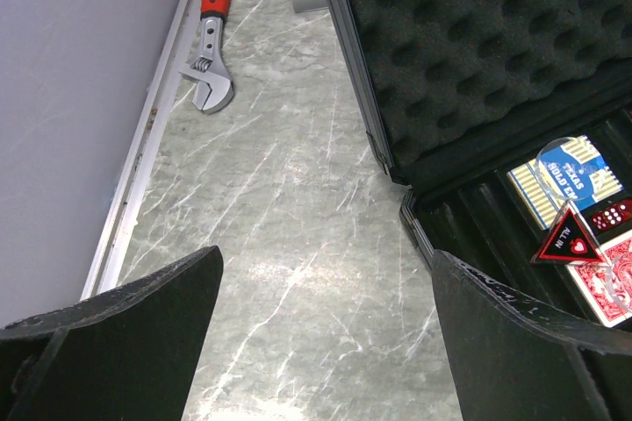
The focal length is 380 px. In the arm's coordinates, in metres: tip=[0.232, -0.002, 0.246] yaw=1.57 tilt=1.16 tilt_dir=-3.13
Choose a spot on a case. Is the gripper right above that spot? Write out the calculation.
Case: at (490, 76)
Going straight down, the gripper lands at: (338, 294)
Error right in the image ≈ 0.132 m
Error up in the image ≈ 0.182 m
Image right, in the arm's axes = (cos(yaw), sin(yaw)) = (cos(1.57), sin(1.57)) = (0.001, 1.000)
Image up, in the arm's axes = (-sin(yaw), cos(yaw)) = (-1.000, 0.001)
Move = error right × image right + error up × image up = 0.132 × (0.001, 1.000) + 0.182 × (-1.000, 0.001) = (-0.182, 0.132) m
New position = tip + move = (0.232, -0.002) + (-0.182, 0.132) = (0.050, 0.130) m
Distance to move = √((-0.182)² + 0.132²) = 0.225 m
Lined up (within 0.02 m)? 0.225 ≥ 0.02, so no
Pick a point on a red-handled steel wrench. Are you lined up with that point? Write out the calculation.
Red-handled steel wrench: at (205, 72)
Going straight down, the gripper lands at: (338, 294)
Error right in the image ≈ -0.160 m
Error up in the image ≈ 0.253 m
Image right, in the arm's axes = (cos(yaw), sin(yaw)) = (cos(1.57), sin(1.57)) = (0.001, 1.000)
Image up, in the arm's axes = (-sin(yaw), cos(yaw)) = (-1.000, 0.001)
Move = error right × image right + error up × image up = -0.160 × (0.001, 1.000) + 0.253 × (-1.000, 0.001) = (-0.253, -0.160) m
New position = tip + move = (0.232, -0.002) + (-0.253, -0.160) = (-0.021, -0.162) m
Distance to move = √((-0.253)² + (-0.160)²) = 0.299 m
Lined up (within 0.02 m)? 0.299 ≥ 0.02, so no
